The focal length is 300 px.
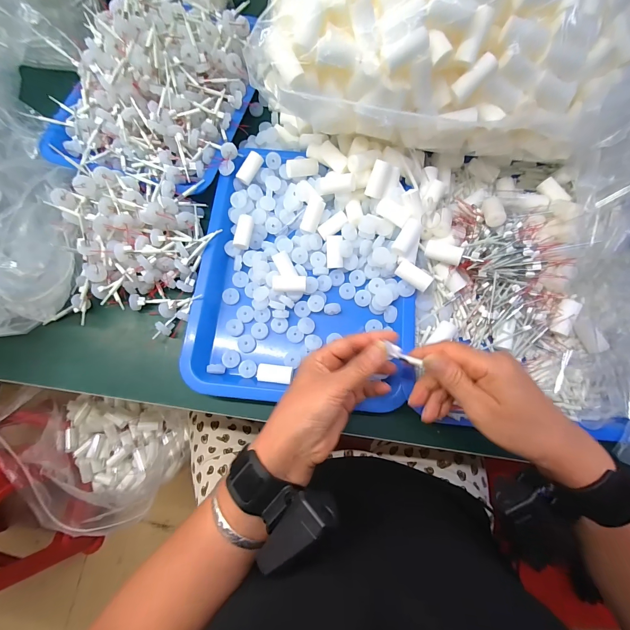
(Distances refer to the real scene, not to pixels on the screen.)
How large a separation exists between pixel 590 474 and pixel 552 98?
13.72 inches

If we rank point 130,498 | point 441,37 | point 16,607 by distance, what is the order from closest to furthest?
point 441,37, point 130,498, point 16,607

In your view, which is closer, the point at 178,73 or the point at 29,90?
the point at 178,73

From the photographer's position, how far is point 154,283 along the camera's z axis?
374 mm

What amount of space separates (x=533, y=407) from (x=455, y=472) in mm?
329

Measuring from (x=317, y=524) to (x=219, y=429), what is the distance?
0.394 metres

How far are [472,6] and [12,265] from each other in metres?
0.524

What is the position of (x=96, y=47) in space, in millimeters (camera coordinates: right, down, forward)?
(-264, -323, 365)

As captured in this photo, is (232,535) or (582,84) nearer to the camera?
(232,535)

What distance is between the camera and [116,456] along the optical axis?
2.106ft

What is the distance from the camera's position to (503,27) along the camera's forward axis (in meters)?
0.284

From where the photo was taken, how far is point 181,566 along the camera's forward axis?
9.28 inches

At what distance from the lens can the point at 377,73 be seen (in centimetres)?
28.0

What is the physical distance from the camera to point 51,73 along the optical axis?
0.491m

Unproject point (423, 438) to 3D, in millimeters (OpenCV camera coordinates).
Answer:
(134, 153, 374)

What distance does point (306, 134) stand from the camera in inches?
16.78

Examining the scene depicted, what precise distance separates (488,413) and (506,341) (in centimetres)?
15.9

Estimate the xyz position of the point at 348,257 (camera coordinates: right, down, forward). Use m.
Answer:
(0.042, -0.072, 0.379)

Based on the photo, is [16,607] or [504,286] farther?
[16,607]

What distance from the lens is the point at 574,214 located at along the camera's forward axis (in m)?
0.343

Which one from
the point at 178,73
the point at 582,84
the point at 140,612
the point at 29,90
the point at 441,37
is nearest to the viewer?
the point at 140,612

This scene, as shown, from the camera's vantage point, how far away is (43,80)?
0.472 meters

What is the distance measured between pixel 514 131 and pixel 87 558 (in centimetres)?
148.2
